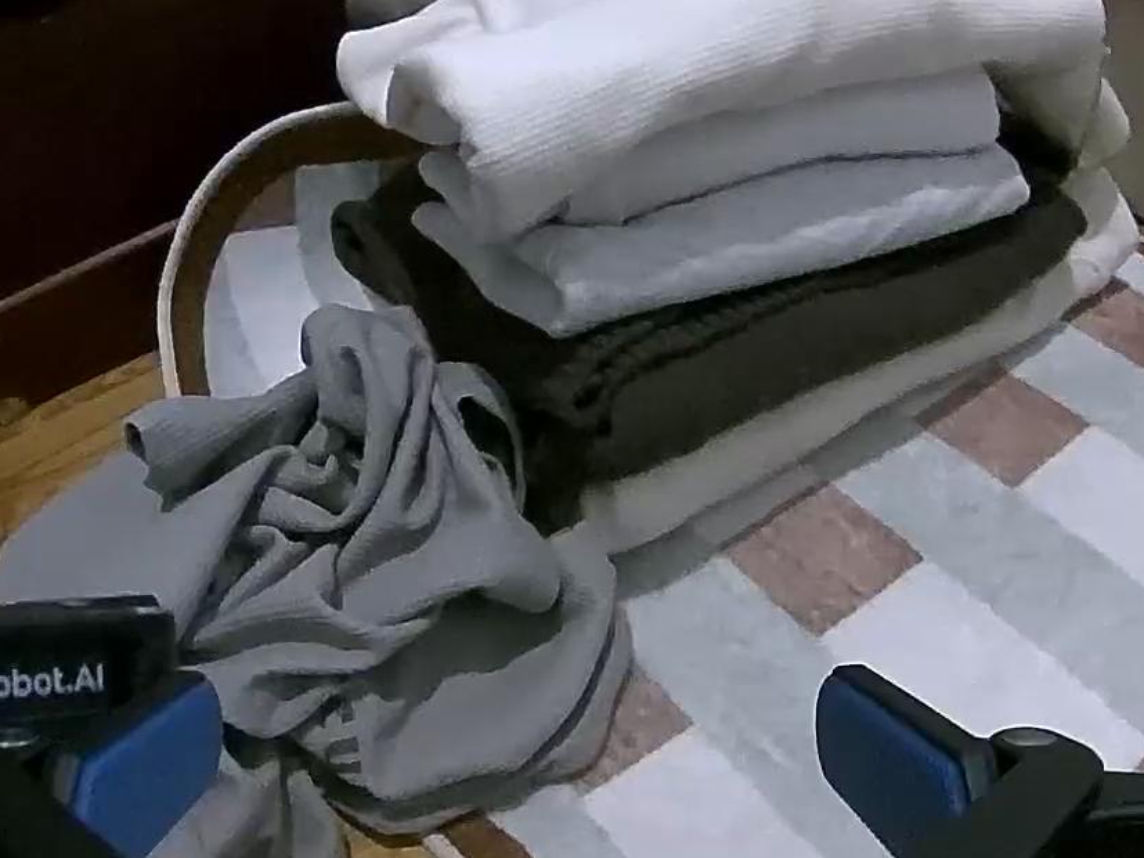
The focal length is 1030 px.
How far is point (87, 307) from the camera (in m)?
0.656
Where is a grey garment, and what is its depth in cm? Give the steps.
Location: (408, 660)
Edges: (184, 397), (445, 819)
Size in pixels = sqrt((445 - 184)**2 + (819 - 397)**2) = 496 px
Physical size ~ 19.4 cm
Depth = focal length * physical size / size in pixels = 1030 * 19.4 / 496 = 40.3 cm
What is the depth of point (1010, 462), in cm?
46.1
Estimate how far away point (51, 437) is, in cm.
64.0
